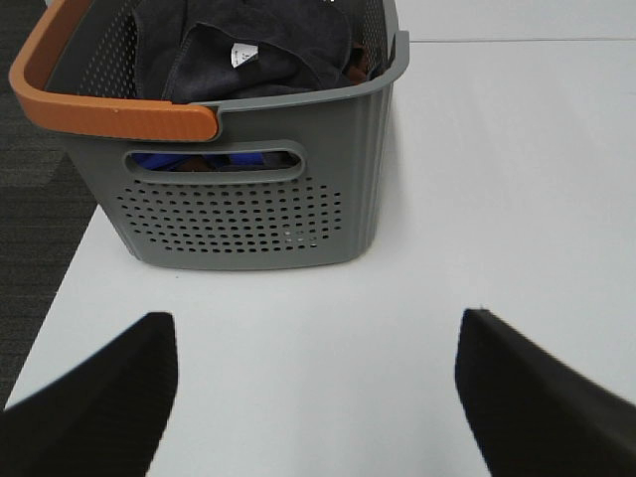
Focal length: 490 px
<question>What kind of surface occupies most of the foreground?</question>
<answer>A plain white surface.</answer>
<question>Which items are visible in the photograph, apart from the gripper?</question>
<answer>A laundry basket holding dark and blue fabric.</answer>
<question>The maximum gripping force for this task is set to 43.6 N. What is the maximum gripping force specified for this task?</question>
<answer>43.6 N</answer>
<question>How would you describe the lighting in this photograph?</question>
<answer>The lighting is bright and fairly even across the scene.</answer>
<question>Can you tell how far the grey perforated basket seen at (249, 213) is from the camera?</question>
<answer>Roughly 37 centimeters</answer>
